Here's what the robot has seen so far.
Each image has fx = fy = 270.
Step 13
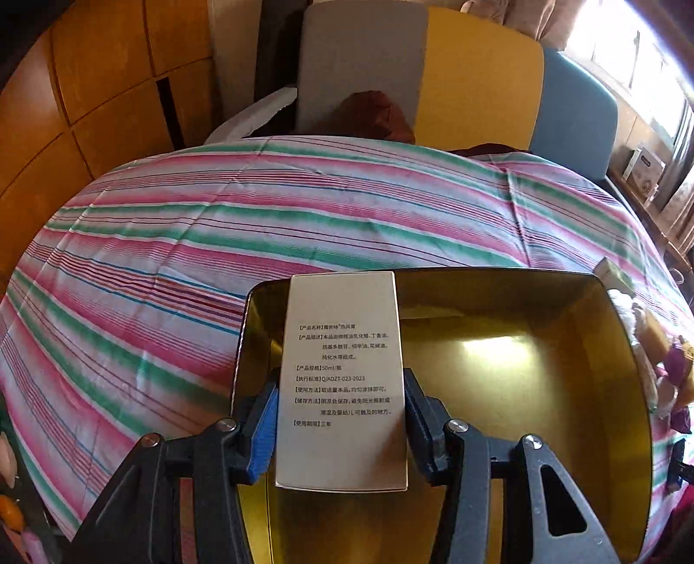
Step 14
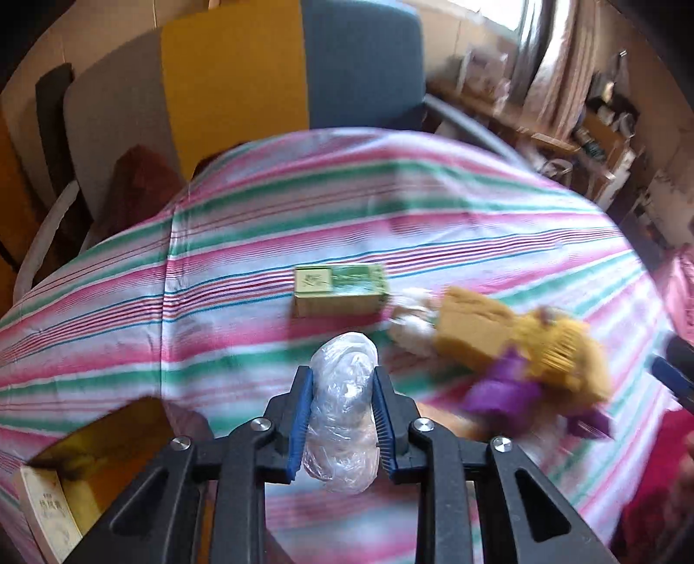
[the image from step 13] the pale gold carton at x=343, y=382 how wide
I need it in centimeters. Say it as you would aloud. five centimetres
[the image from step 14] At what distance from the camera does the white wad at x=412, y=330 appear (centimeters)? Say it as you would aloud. nineteen centimetres
